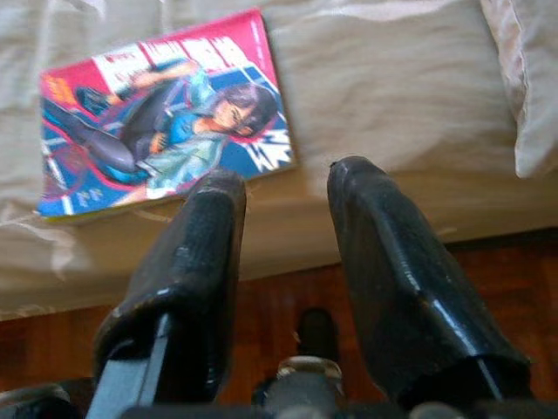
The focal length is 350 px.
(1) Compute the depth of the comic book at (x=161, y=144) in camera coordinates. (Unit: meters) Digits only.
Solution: 0.286
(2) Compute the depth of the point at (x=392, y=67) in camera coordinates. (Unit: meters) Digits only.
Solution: 0.271
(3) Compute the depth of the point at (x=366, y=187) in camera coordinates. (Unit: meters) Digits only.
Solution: 0.075
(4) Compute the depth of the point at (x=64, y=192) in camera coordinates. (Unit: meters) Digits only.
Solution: 0.283
